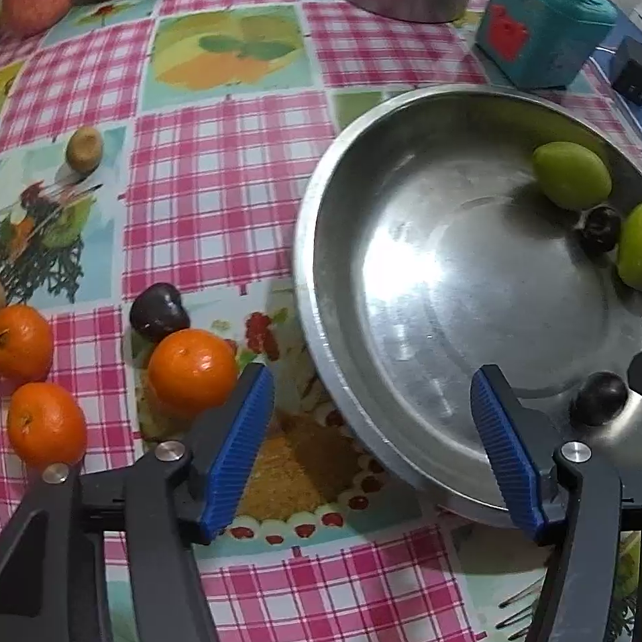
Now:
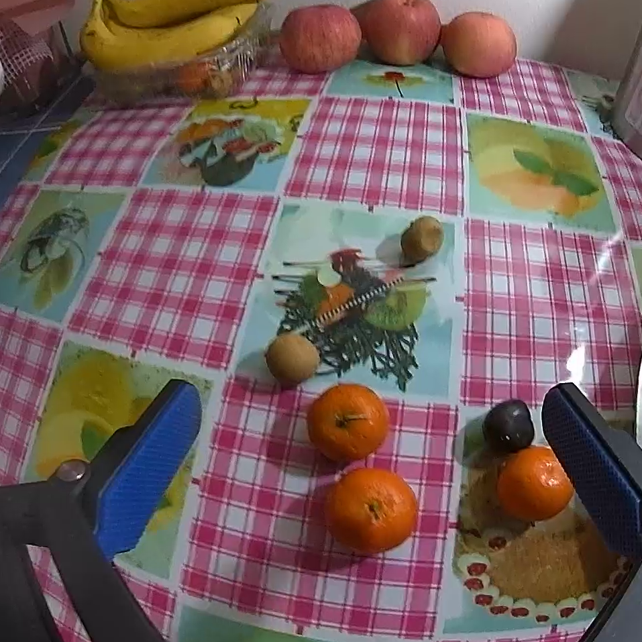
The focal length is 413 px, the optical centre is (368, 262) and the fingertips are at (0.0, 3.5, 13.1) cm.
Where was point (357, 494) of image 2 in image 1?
[16, 410]
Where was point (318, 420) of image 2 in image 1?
out of view
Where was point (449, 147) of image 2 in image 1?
[132, 56]
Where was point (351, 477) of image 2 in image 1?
[15, 395]
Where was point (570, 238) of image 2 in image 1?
[251, 103]
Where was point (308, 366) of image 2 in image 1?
out of view
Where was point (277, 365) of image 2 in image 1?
out of view
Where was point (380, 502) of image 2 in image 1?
[31, 413]
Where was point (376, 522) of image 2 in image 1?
[28, 435]
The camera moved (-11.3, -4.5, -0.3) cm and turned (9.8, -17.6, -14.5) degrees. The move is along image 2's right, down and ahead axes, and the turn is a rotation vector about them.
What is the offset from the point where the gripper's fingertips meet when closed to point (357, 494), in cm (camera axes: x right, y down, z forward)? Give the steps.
Match in image 1: (16, 410)
Lens distortion: too large to triangulate
Depth ≈ 14.7 cm
Right of the camera ≈ -0.4 cm
Down from the camera ≈ 9.3 cm
From the fingertips = (right, down, depth) - fingertips = (-0.4, 9.3, 14.7) - (0.0, 3.5, 13.1) = (-0.4, 5.8, 1.6) cm
Would the fingertips close on that exact spot? no
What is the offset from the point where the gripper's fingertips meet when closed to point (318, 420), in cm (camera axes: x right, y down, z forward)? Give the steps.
Match in image 1: out of view, so can't triangulate
Depth ≈ 17.0 cm
Right of the camera ≈ -2.1 cm
Down from the camera ≈ 6.9 cm
From the fingertips = (right, down, depth) - fingertips = (-2.1, 6.9, 17.0) - (0.0, 3.5, 13.1) = (-2.1, 3.4, 3.9) cm
Would the fingertips close on that exact spot? no
